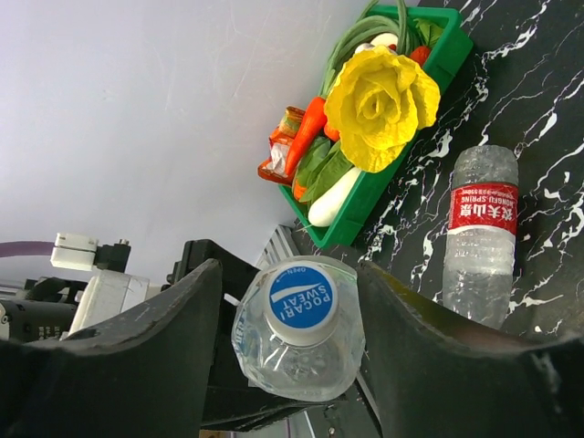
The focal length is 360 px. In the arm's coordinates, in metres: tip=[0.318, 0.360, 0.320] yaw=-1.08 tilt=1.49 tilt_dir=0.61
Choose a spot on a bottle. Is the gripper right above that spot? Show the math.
Bottle: pixel (477, 278)
Going straight down, the gripper lands at: (329, 279)
Error right in the picture ≈ -0.055 m (measured parallel to the ground, though from here the point appears right of the landing spot)
Error up in the picture ≈ 0.075 m
Picture right, in the arm's axes = (cos(yaw), sin(yaw)) = (cos(-1.08), sin(-1.08)) = (0.471, -0.882)
Picture up, in the arm's axes = (-sin(yaw), cos(yaw)) = (0.882, 0.471)
Move = error right × picture right + error up × picture up = -0.055 × (0.471, -0.882) + 0.075 × (0.882, 0.471) = (0.040, 0.084) m
Target = tip + move = (0.318, 0.360) + (0.040, 0.084) = (0.358, 0.444) m
Distance to move = √(0.040² + 0.084²) = 0.093 m
Lined up (within 0.02 m)? 0.093 ≥ 0.02, so no
